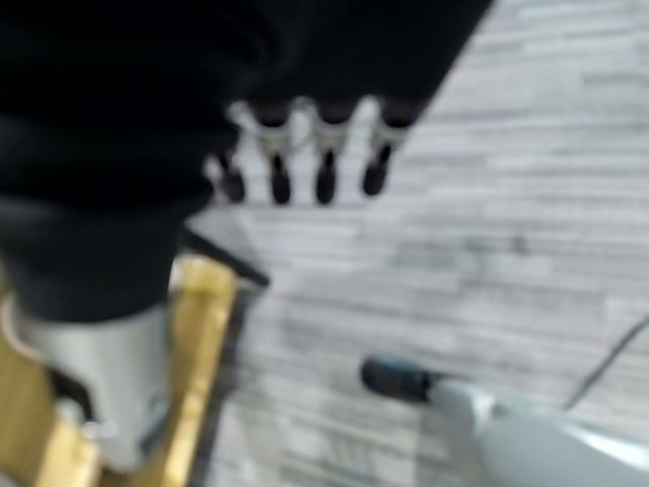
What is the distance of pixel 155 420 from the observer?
14.6 cm

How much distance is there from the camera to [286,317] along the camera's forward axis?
68.6cm

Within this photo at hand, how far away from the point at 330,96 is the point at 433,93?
0.109ft

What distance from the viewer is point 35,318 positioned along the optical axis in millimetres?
90

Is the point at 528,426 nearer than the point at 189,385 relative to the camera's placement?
Yes

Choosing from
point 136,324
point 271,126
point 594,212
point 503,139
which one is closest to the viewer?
point 136,324

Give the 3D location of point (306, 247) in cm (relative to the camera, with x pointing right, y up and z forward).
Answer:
(-0.5, 2.7, 72.7)

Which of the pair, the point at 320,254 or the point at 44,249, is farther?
the point at 320,254

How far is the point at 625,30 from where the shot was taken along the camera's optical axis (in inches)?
25.34

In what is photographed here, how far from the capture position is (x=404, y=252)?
64.7cm

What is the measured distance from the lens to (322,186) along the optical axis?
0.631ft

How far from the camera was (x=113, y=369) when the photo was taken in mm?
110

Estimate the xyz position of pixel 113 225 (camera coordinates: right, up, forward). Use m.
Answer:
(-0.044, 0.007, 0.071)

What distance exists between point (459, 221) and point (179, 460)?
64.9 centimetres

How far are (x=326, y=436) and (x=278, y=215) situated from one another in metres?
0.49

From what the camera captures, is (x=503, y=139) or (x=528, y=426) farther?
(x=503, y=139)

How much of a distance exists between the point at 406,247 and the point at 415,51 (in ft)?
1.94

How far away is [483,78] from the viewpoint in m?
0.72

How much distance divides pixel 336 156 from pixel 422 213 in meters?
0.54

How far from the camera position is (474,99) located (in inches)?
28.07

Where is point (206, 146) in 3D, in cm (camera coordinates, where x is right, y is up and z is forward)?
(-2.3, 2.5, 7.2)

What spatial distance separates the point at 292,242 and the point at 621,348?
1.980ft

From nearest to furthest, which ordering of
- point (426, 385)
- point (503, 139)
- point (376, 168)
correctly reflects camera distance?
point (376, 168)
point (426, 385)
point (503, 139)
